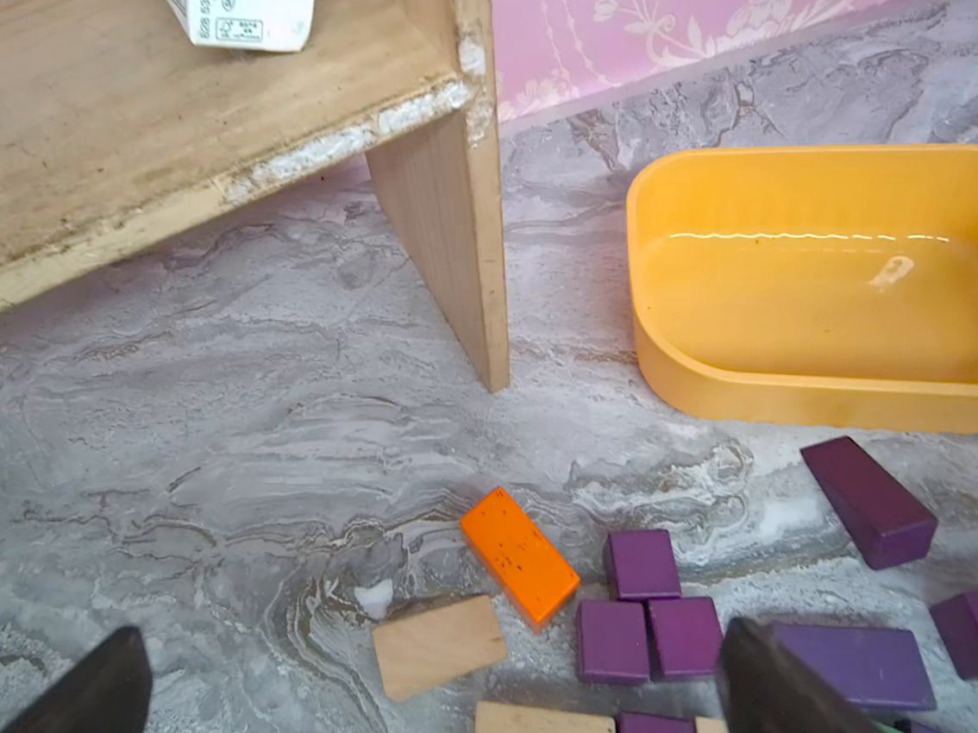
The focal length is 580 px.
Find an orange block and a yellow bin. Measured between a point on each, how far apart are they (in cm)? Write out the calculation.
Orange block: pixel (513, 549), depth ≈ 29.2 cm
Yellow bin: pixel (875, 287), depth ≈ 37.5 cm
Difference across the image ≈ 27.7 cm
Depth difference = 37.5 - 29.2 = 8.3 cm
Straight-line distance = √(difference across the image² + depth difference²) = √(27.7² + 8.3²) = 28.9 cm
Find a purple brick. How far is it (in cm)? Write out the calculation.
Location: (887, 520)
Edge pixels: (839, 517), (897, 481)
Size in the image = √((897 - 839)² + (517 - 481)²) = 68 px
Actual size ≈ 3.3 cm
Distance = focal length × actual size / size in the image = 580 × 3.3 / 68 = 28.1 cm
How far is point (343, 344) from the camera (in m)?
0.41
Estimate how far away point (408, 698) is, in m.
0.29
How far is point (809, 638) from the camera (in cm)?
26.8
